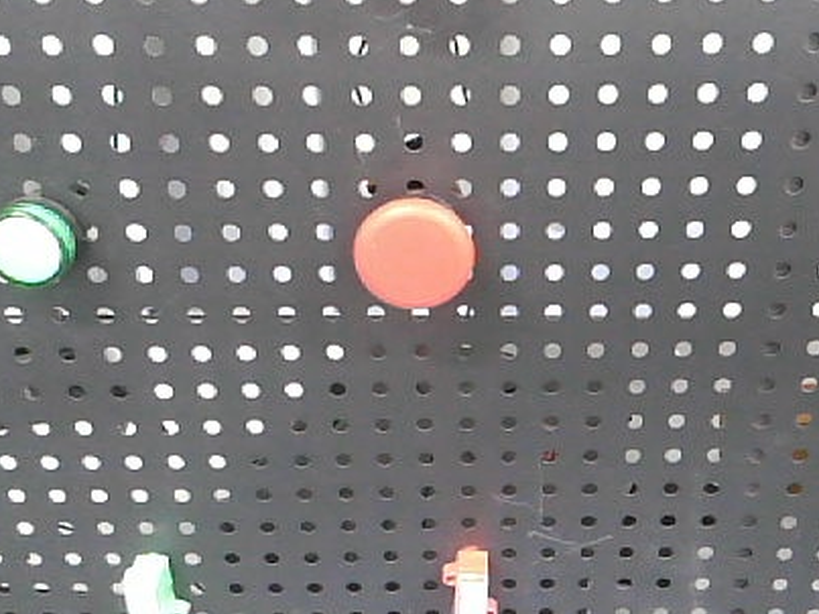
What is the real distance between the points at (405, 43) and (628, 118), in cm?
7.5
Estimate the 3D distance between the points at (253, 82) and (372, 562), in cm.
19.7
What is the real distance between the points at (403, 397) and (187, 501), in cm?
9.8
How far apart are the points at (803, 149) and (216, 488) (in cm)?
25.0
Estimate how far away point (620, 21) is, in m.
0.310
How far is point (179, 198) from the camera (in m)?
0.334
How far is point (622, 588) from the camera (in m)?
0.412
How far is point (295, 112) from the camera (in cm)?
32.1
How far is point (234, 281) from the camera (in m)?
0.347
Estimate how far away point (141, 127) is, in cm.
32.3
